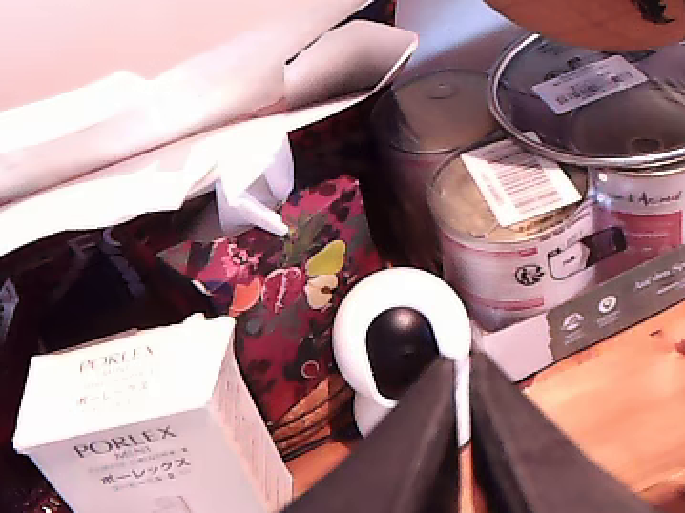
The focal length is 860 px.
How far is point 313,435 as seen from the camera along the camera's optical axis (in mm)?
563

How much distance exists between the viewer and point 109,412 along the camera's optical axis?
42.7cm

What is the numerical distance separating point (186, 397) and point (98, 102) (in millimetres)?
143

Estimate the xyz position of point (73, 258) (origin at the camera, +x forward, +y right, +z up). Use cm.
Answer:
(58.4, -17.3, 0.0)

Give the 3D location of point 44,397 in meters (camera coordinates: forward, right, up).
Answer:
(0.444, -0.143, -0.067)

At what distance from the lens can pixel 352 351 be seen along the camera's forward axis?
47.6 cm

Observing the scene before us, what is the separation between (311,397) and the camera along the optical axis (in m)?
0.552

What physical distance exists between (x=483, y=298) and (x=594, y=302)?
0.254ft

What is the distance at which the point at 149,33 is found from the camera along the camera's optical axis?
0.586 m

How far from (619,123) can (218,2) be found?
11.03 inches

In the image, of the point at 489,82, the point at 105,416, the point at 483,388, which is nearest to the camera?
the point at 483,388

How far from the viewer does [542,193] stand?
51.2cm

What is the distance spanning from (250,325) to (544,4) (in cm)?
23.9

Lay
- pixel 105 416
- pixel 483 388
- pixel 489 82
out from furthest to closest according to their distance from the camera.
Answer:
pixel 489 82, pixel 105 416, pixel 483 388

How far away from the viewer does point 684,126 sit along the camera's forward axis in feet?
1.730

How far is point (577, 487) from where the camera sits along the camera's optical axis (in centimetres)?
9.0

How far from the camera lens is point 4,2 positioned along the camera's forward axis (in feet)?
1.805

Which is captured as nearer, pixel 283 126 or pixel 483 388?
pixel 483 388

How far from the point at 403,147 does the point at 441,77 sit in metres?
0.093

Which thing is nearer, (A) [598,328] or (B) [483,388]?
(B) [483,388]

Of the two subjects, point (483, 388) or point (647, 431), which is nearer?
point (483, 388)

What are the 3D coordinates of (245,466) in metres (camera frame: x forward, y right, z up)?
(0.457, -0.048, -0.106)

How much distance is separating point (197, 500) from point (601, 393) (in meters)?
0.250
